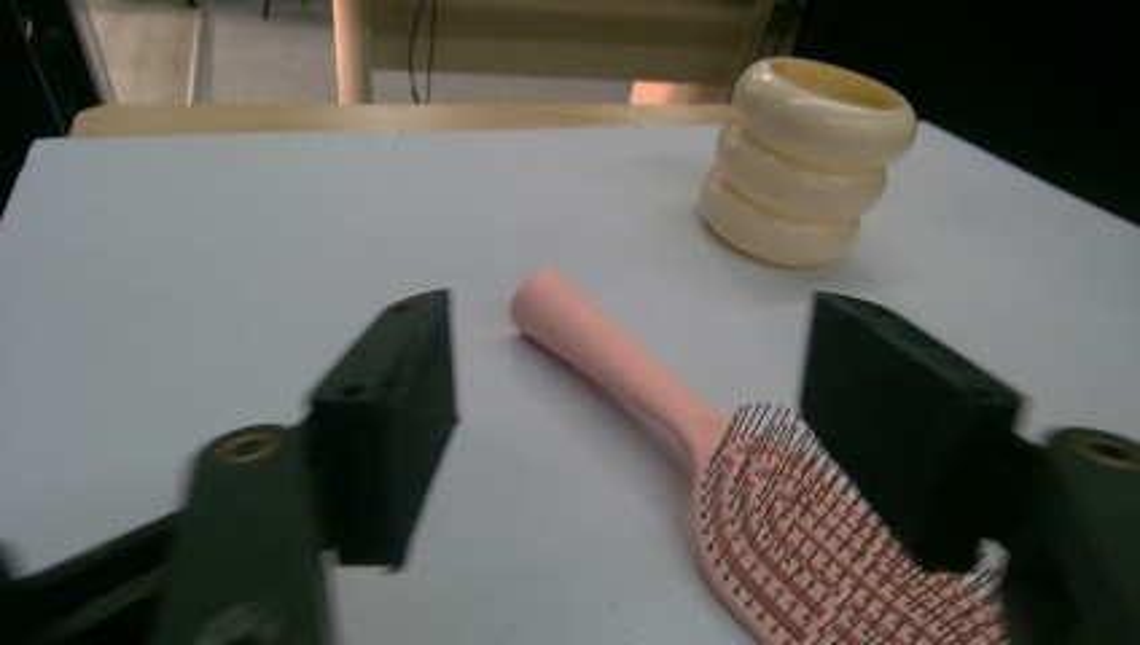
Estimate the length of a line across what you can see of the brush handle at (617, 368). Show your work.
True size ≈ 10.4 cm
Endpoints: (521, 286), (711, 449)
Size in pixels = √((711 - 521)² + (449 - 286)²) = 250 px
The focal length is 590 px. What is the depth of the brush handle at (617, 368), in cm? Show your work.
Distance = focal length × true size / size in pixels = 590 × 10.4 / 250 = 24.5 cm
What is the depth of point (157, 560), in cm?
6.3
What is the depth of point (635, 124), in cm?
50.2
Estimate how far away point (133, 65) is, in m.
1.985
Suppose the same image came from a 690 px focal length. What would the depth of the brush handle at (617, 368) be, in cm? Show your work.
Distance = focal length × true size / size in pixels = 690 × 10.4 / 250 = 28.7 cm
